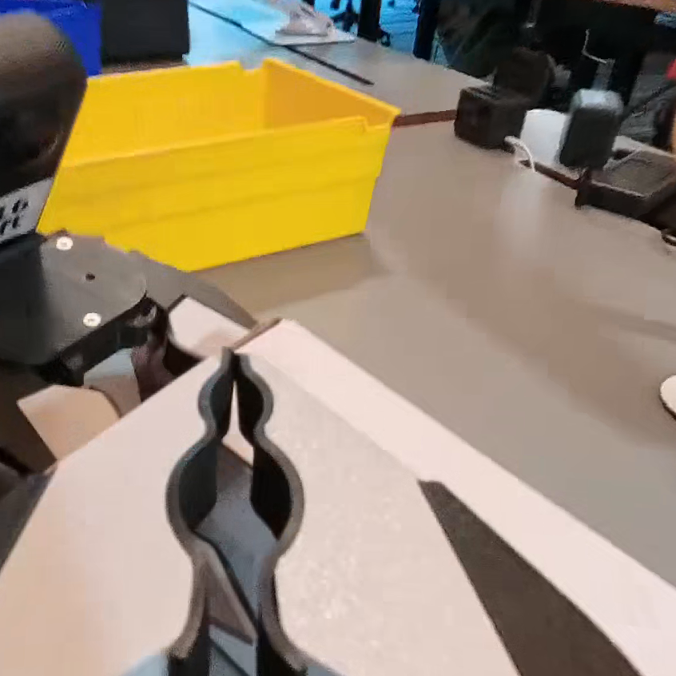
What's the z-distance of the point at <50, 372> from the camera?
About 20.7 cm from the camera.
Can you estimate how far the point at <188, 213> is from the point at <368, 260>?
That's roughly 15.7 cm.
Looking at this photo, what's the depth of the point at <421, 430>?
Somewhere near 16.0 cm.
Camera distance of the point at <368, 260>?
Depth: 55.2 cm.
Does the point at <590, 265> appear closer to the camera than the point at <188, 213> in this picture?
no
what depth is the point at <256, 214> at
I'd estimate 50.6 cm.
